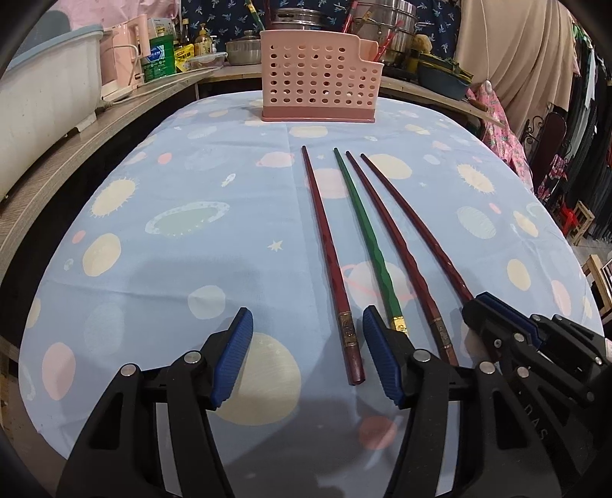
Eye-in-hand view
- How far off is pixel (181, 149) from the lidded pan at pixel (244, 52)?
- 72.3 centimeters
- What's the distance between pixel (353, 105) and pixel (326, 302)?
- 31.6 centimeters
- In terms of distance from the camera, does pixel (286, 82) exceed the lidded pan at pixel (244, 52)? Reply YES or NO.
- NO
